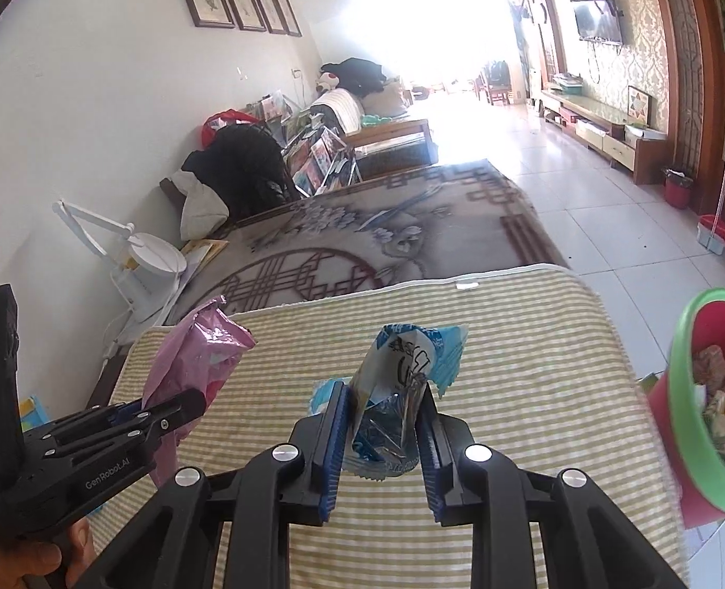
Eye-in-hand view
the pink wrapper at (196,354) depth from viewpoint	7.1 inches
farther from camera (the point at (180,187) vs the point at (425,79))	the point at (425,79)
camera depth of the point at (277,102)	59.4 inches
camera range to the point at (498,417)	9.9 inches
